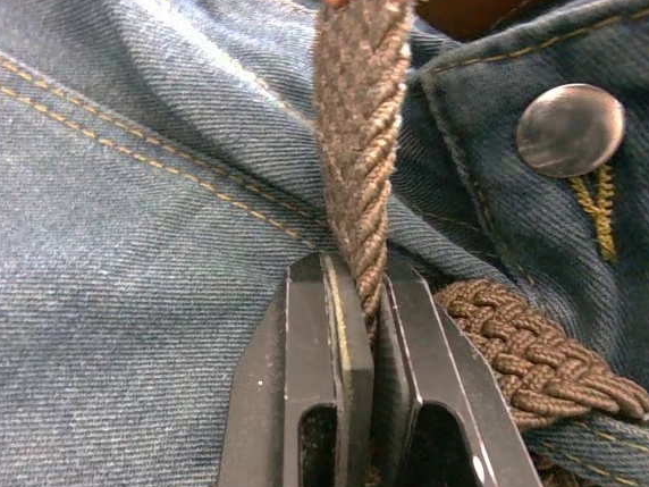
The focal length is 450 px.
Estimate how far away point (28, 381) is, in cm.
8.1
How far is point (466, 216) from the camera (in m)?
0.102
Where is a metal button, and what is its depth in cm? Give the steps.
Location: (571, 129)
Edges: (570, 84), (570, 176)
Size in the image = 176 − 84 = 92 px
True size ≈ 1.6 cm
Depth = focal length × true size / size in the image = 450 × 1.6 / 92 = 7.8 cm
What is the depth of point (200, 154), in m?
0.104
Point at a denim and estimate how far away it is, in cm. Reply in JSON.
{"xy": [140, 175], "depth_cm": 10.0}
